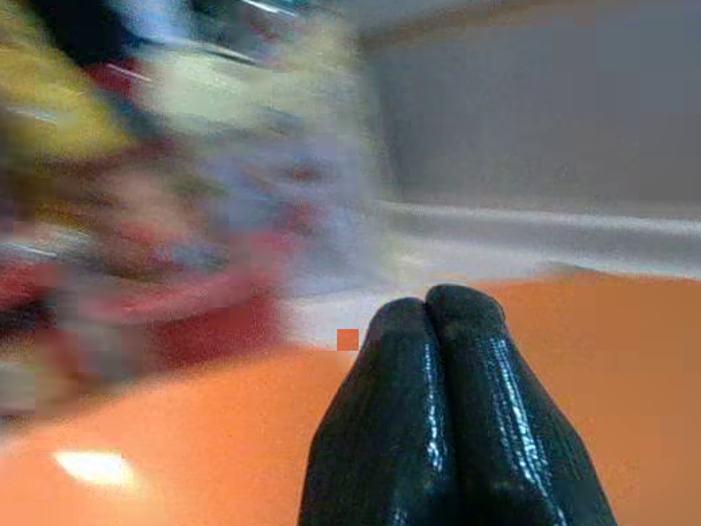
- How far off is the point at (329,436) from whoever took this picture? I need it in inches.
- Around 2.6 inches
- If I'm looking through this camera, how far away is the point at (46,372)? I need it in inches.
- Around 13.2 inches
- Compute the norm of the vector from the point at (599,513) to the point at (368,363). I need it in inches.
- Around 1.3 inches
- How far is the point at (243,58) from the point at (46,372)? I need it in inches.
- Around 10.5 inches
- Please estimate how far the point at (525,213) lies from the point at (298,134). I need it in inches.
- Around 7.8 inches
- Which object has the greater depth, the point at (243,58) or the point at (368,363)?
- The point at (243,58)
